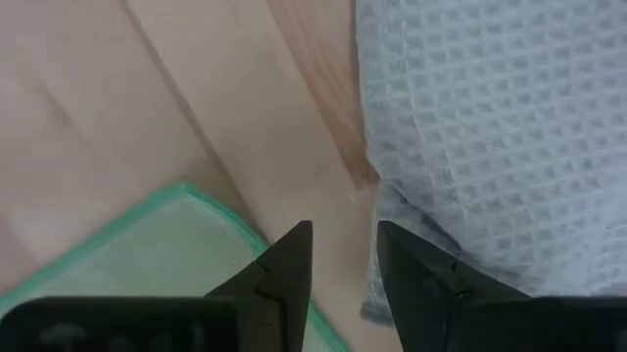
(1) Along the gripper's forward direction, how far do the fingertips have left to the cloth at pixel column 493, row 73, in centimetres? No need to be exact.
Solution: around 3 centimetres
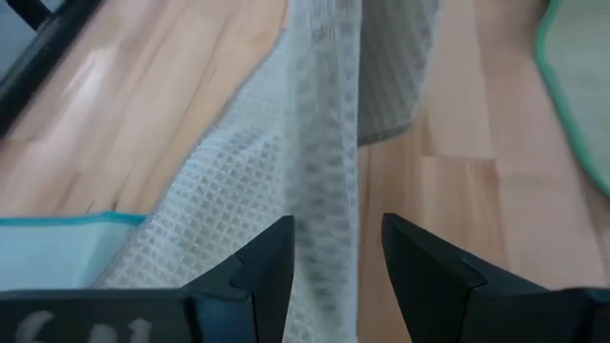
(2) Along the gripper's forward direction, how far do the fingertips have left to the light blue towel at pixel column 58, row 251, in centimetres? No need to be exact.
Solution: around 9 centimetres
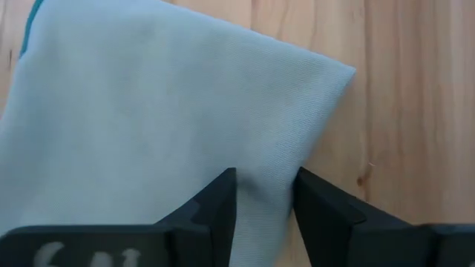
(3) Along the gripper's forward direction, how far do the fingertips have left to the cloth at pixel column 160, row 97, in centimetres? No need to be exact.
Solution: around 2 centimetres
